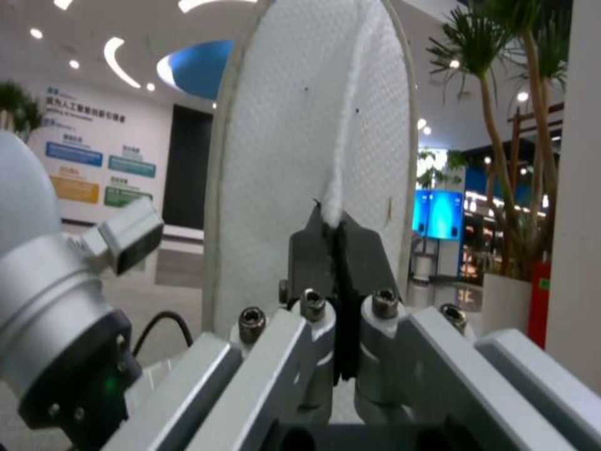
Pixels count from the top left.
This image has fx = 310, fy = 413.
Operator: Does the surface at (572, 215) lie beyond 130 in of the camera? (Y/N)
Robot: N
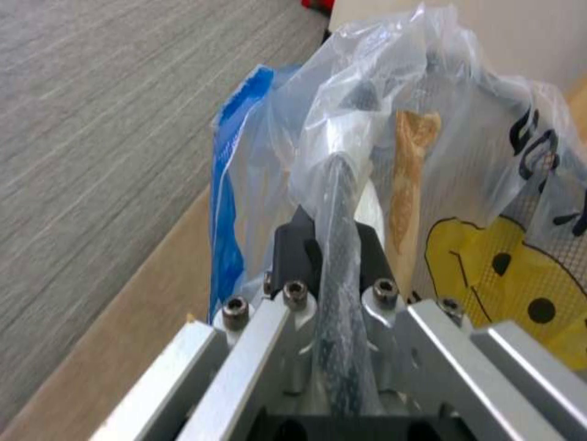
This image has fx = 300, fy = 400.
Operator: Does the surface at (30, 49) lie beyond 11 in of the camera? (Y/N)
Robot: Y
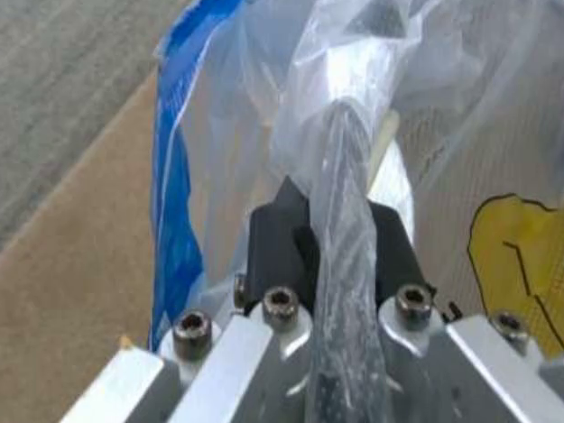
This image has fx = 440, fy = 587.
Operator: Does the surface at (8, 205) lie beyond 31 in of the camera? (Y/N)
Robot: N
